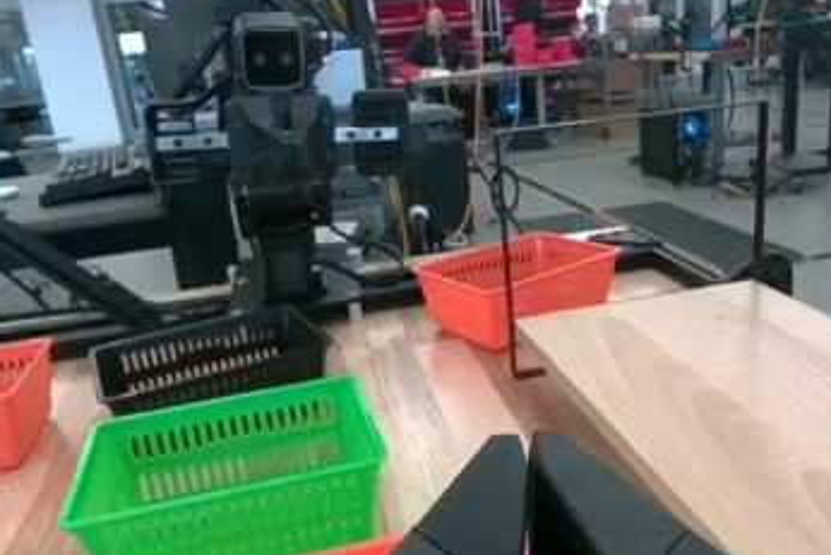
The side of the gripper that the green basket seen at (289, 448) is on is the left.
The green basket seen at (289, 448) appears at a camera distance of 0.498 m.
